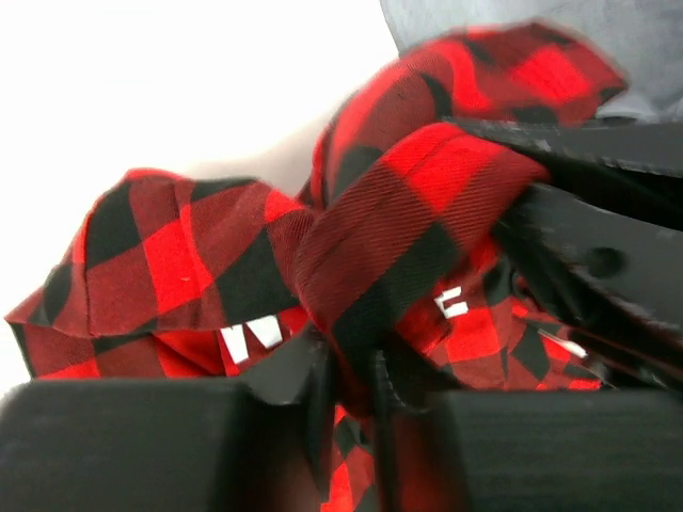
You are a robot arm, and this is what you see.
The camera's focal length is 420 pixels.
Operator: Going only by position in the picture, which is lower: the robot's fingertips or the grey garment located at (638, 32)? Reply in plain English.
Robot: The robot's fingertips are lower in the picture.
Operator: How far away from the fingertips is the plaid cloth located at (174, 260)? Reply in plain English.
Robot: 10.9 centimetres.
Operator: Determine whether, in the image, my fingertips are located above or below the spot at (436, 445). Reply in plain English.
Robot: The fingertips appear above the spot at (436, 445) in the image.
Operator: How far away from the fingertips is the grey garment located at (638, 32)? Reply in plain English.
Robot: 43.8 centimetres.
